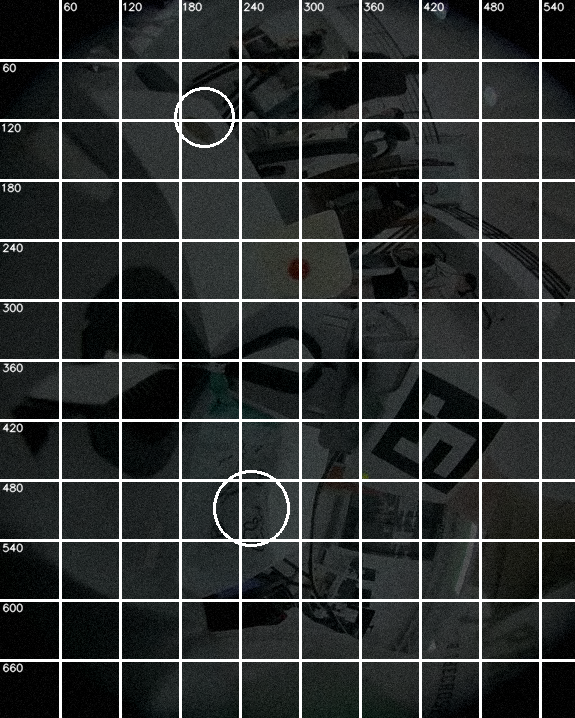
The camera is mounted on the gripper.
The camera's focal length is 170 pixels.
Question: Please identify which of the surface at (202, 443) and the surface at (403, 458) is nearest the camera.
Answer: The surface at (403, 458)

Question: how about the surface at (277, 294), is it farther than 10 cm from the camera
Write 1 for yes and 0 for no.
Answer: 1

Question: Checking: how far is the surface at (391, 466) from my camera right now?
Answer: 9.1 cm

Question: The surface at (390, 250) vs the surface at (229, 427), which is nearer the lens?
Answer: The surface at (229, 427)

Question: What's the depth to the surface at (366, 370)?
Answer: 9.6 cm

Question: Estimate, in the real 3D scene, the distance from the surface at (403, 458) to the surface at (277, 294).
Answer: 26.0 cm

